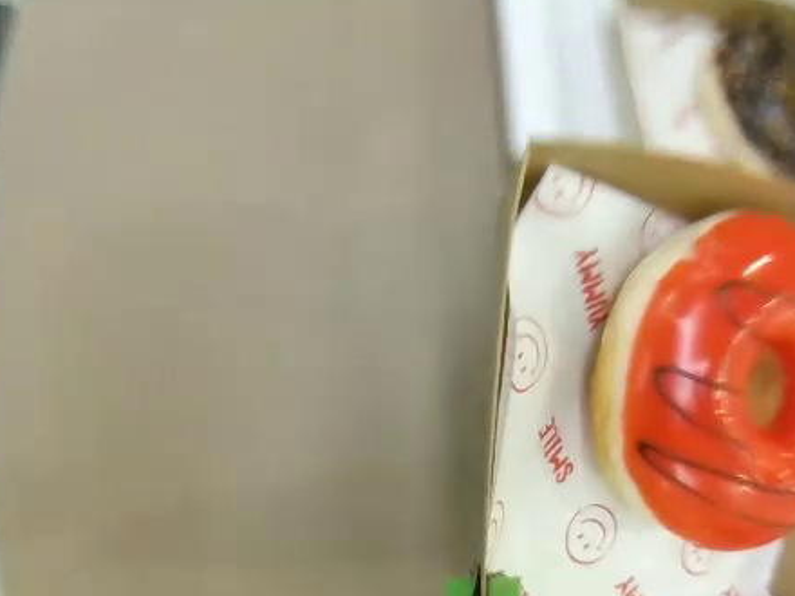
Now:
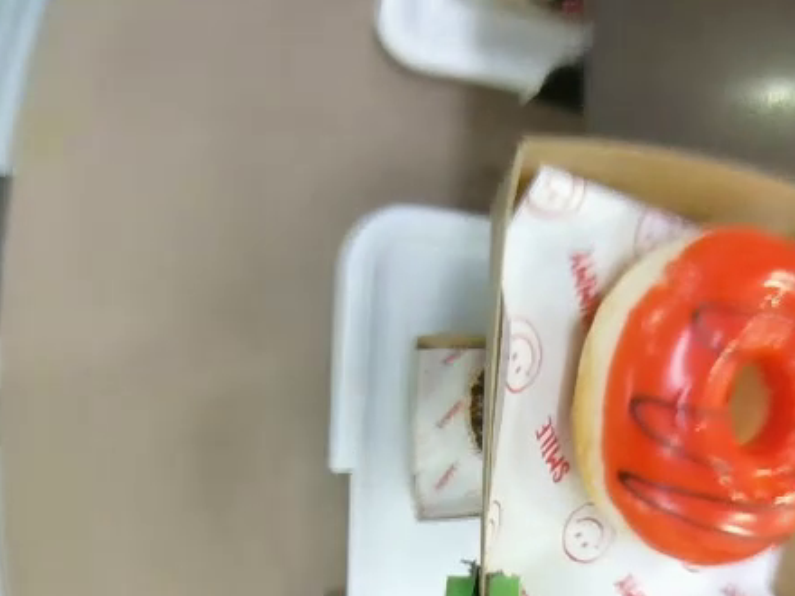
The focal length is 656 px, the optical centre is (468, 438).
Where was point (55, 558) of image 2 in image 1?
[57, 376]
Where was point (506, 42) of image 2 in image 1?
out of view
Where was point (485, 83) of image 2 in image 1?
out of view
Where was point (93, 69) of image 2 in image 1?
out of view
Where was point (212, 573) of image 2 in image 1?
[318, 380]
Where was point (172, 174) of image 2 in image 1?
out of view
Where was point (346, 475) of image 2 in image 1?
hidden
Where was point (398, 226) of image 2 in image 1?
out of view
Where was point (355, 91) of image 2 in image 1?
out of view
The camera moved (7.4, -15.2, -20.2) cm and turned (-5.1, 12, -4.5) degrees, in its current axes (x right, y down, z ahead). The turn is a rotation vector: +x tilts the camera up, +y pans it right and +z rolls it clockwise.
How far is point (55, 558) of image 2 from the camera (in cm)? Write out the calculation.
In image 1: (57, 376)
Lens distortion: too large to triangulate
Depth by eye ≈ 40.7 cm
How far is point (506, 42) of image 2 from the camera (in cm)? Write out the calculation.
In image 1: out of view, so can't triangulate
Depth by eye ≈ 43.2 cm
